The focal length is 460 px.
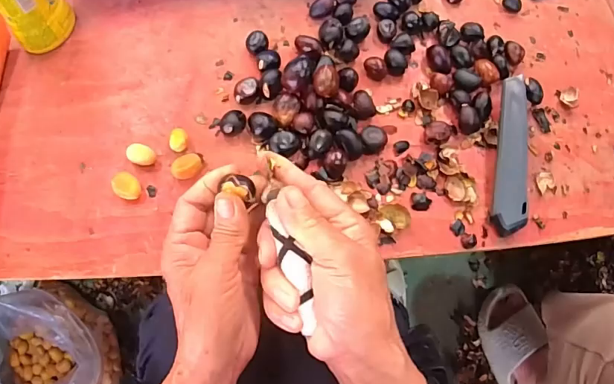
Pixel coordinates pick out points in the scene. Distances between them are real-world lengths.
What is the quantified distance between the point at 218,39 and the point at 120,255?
21.9cm

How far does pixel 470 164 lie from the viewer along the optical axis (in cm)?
39.1

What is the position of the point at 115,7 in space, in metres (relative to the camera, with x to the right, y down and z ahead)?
(-0.197, -0.198, 0.425)

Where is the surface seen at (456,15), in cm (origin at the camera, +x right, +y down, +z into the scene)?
(16.2, -18.8, 44.6)

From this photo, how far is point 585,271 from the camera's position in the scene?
73.1 centimetres

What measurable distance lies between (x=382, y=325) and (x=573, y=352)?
0.300 meters

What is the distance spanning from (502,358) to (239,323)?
0.588 m

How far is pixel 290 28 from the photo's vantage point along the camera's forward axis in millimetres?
424

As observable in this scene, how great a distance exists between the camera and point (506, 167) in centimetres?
37.6

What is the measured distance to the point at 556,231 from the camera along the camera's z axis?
0.381 metres

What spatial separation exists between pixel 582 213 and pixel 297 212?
29.6cm

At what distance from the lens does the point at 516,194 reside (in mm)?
372

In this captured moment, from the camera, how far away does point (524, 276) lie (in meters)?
0.759

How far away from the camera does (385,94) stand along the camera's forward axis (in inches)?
16.04

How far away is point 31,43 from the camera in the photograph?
380 millimetres

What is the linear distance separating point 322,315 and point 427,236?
0.144 metres

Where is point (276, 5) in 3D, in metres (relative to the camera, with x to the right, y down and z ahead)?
(-0.028, -0.186, 0.430)
